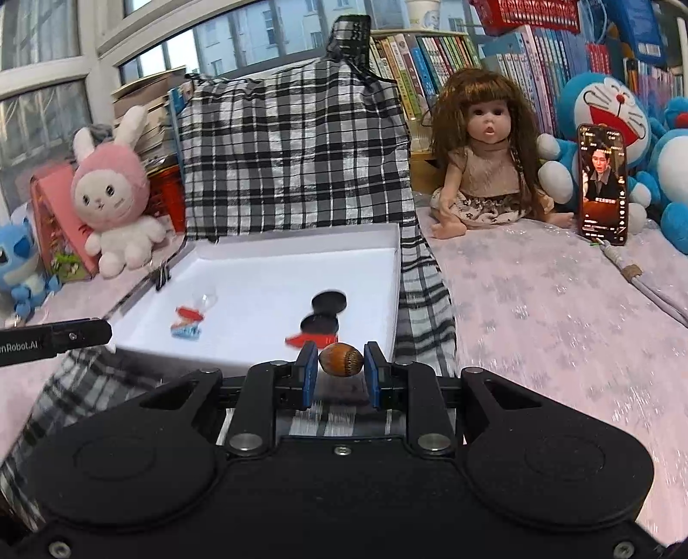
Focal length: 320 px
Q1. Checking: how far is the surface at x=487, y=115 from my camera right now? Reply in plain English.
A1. It's roughly 348mm from the lens.

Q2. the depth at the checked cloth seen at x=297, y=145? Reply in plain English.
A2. 473mm or so.

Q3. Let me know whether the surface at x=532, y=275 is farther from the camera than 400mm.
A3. No.

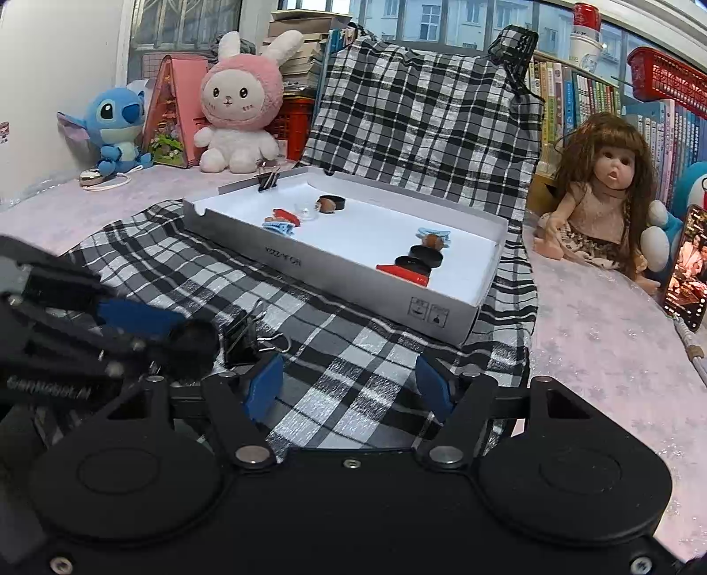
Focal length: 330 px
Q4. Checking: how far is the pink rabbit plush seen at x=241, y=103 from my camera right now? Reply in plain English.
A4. It's roughly 488mm from the lens.

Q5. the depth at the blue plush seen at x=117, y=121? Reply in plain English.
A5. 455mm or so.

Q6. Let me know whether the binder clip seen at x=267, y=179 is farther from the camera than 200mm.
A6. Yes.

